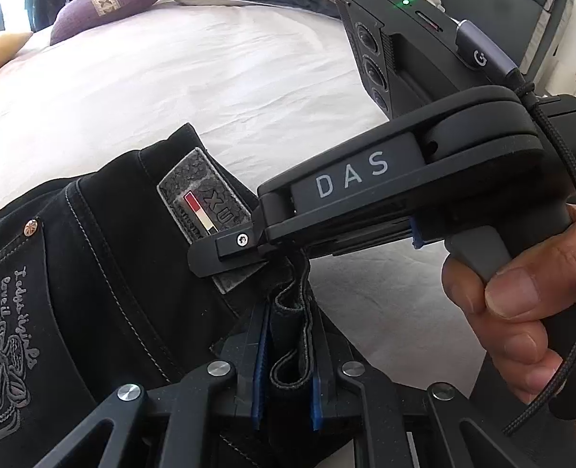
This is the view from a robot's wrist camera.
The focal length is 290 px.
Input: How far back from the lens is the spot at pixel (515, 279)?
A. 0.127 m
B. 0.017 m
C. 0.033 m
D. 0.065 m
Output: D
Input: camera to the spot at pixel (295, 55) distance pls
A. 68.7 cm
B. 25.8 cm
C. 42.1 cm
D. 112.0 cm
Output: C
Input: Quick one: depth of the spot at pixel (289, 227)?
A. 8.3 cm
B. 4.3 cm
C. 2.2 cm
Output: A
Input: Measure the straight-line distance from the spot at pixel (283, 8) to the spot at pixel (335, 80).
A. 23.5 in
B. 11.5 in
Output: A
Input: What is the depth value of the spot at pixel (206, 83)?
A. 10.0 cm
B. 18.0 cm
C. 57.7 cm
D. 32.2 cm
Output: D
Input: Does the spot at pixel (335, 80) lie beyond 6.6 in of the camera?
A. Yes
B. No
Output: A
